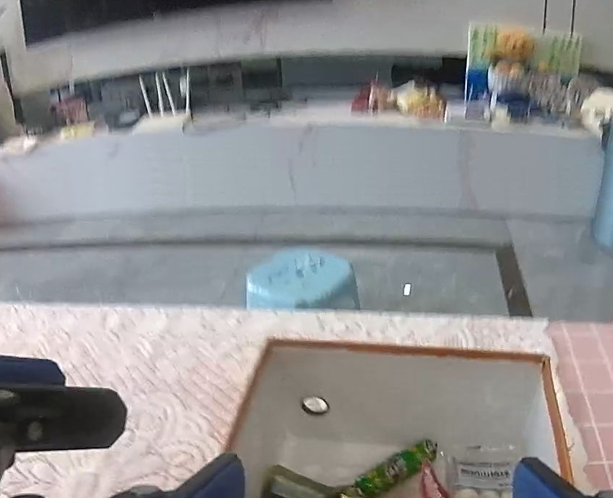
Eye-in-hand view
From where this photo was taken, how far away is the spot at pixel x=302, y=123? Report lengths in cm. Return JSON.
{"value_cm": 173.5}
Can you tell how much farther the camera is from the light blue stool at x=302, y=283 than from the open box at x=413, y=398? Report lengths in cm. Return JSON.
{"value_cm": 77.0}
Could you estimate how far the table at x=98, y=355 is from the camera? Report lengths in cm. Return JSON.
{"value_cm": 59.5}
The spot at pixel x=35, y=263 or the slim green stick pack at x=396, y=468: which one is nearer the camera? Return JSON.
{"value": "slim green stick pack at x=396, y=468"}
For the log: distance between the open box at x=413, y=398 and the table at x=98, y=355? Report lengths in cm. Return JSON.
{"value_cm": 37.4}
Identify the one closer to the camera: the spot at pixel x=198, y=347 or the spot at pixel x=356, y=486. Return JSON.
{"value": "spot at pixel x=356, y=486"}
How far apart are the slim green stick pack at x=396, y=468 and the spot at pixel x=198, y=347 in real space, point to point? Report lengths in cm. Return JSON.
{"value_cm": 28.2}
What's the distance to the spot at pixel x=256, y=238 from the camera position? Report lengths in cm. Return JSON.
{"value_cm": 173.1}
